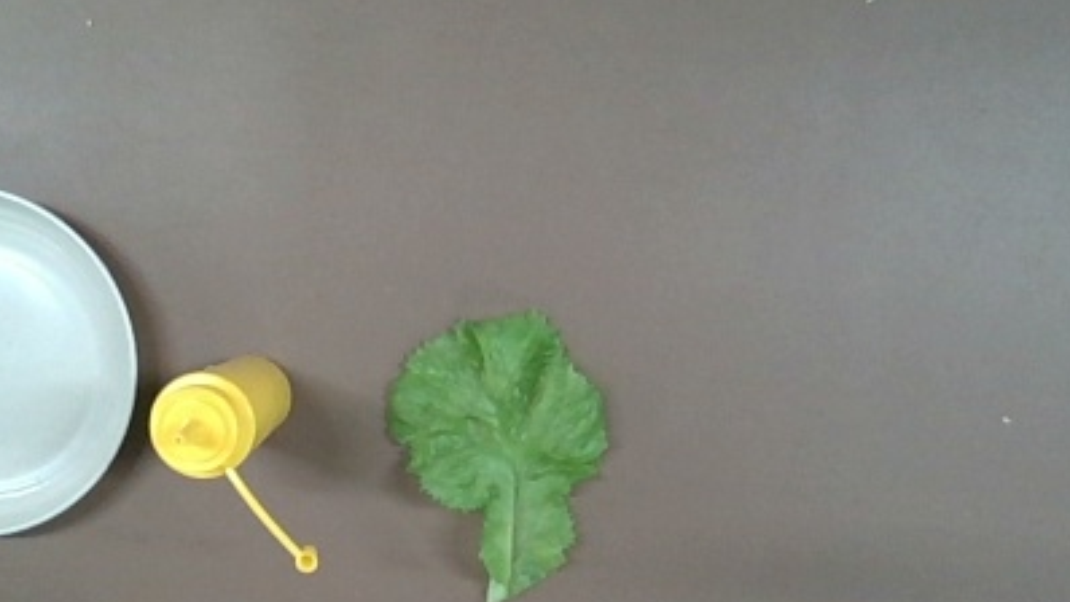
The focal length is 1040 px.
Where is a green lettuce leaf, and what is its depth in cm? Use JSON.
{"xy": [496, 417], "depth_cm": 58.7}
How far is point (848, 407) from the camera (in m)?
0.595
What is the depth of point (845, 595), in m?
0.610
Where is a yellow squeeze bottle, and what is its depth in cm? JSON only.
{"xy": [216, 412], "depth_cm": 45.2}
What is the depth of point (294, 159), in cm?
58.6
